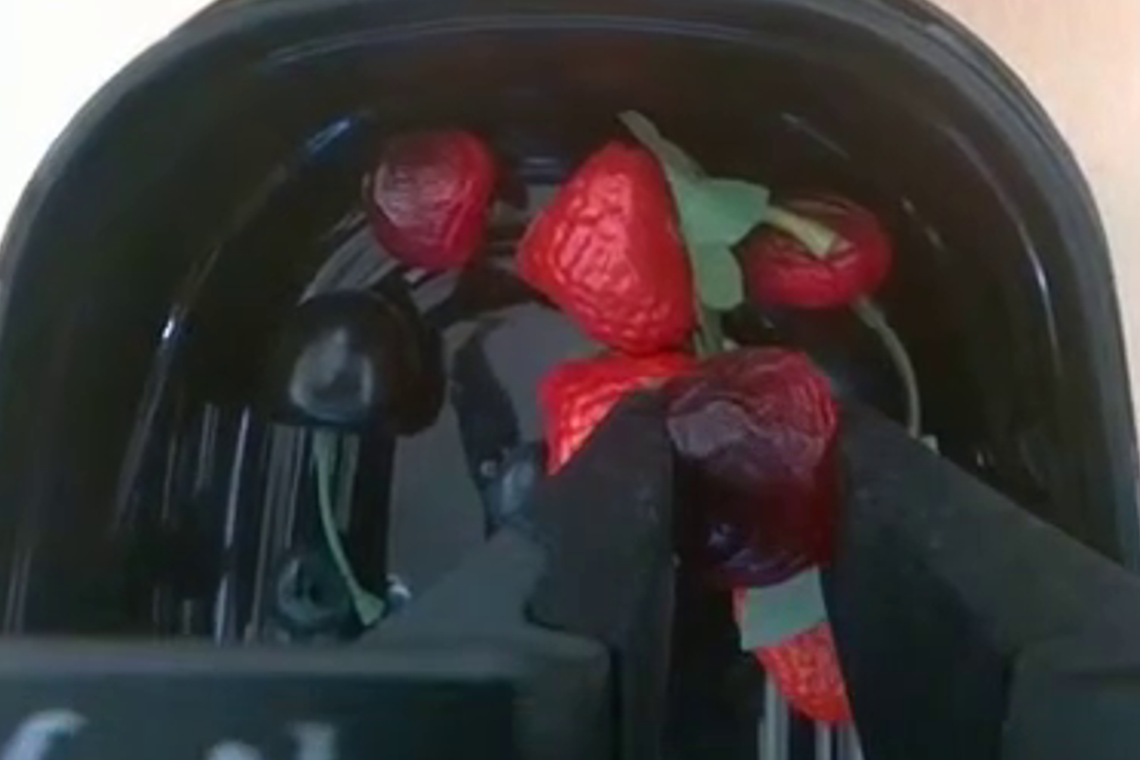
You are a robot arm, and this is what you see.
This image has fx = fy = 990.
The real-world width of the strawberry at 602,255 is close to 2.9 cm.
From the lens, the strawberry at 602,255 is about 14.9 cm away.
